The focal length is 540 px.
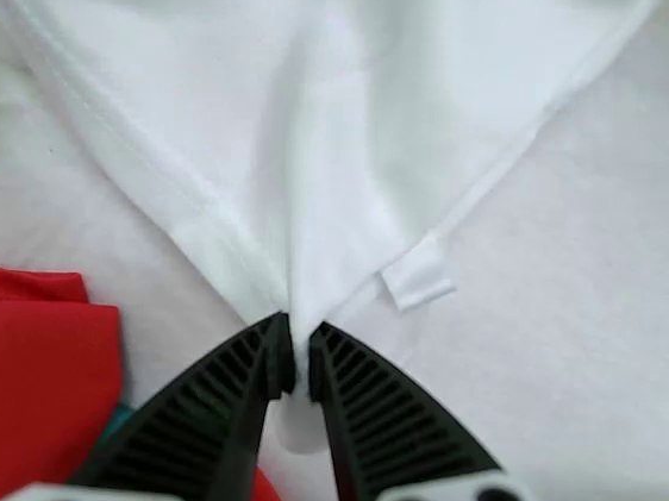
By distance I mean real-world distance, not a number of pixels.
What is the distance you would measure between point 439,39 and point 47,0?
10.8cm

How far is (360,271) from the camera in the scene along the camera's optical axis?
0.153 meters

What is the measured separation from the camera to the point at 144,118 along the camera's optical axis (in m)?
0.155

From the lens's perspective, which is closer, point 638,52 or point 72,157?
point 638,52

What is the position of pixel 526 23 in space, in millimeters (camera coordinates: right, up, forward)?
(48, 57, 137)

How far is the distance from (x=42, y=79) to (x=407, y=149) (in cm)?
10.7

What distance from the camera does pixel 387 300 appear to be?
16.0 cm

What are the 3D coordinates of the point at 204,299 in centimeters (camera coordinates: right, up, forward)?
(-4.2, -1.6, 17.3)

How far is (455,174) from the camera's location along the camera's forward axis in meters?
0.149

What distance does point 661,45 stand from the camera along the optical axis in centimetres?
13.5

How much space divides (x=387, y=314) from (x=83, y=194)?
0.330ft

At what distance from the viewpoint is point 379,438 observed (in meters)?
0.091

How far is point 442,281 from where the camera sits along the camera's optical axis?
0.525 feet

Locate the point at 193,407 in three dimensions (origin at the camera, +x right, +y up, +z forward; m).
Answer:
(-0.026, -0.028, 0.097)

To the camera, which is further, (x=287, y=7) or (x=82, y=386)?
(x=82, y=386)

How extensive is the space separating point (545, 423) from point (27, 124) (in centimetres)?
18.4

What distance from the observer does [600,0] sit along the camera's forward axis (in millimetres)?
133

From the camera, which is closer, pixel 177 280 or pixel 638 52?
pixel 638 52

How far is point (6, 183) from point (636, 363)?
0.657 ft

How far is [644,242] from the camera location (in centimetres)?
15.1

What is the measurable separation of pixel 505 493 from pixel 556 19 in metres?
0.114
